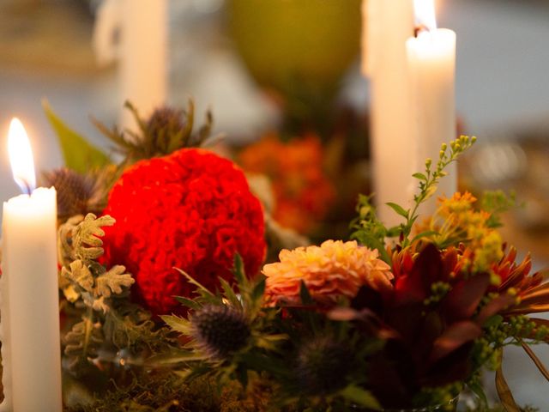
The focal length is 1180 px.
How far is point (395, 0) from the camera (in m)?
0.656
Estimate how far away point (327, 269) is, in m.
0.459
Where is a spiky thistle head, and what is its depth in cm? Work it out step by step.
Position in the image: (158, 133)
Edge pixels: (109, 138), (212, 124)
Size in the image = sqrt((212 - 109)^2 + (138 - 124)^2) = 104 px
Actual size: about 5.2 cm
Distance = focal length * actual size / size in the image = 1180 * 5.2 / 104 = 59.0 cm
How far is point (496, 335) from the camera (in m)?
0.469
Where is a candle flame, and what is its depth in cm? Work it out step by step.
Position in the image: (21, 157)
Edge pixels: (14, 118), (27, 193)
Size in the image = sqrt((27 - 14)^2 + (193 - 118)^2) = 76 px
Actual size: about 3.3 cm
Distance = focal length * actual size / size in the image = 1180 * 3.3 / 76 = 51.2 cm
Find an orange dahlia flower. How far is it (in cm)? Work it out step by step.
Position in the image: (326, 273)
Edge pixels: (266, 281), (388, 266)
Size in the image = sqrt((388 - 266)^2 + (281 - 266)^2) = 123 px
Actual size: about 4.8 cm
Distance = focal length * actual size / size in the image = 1180 * 4.8 / 123 = 46.0 cm
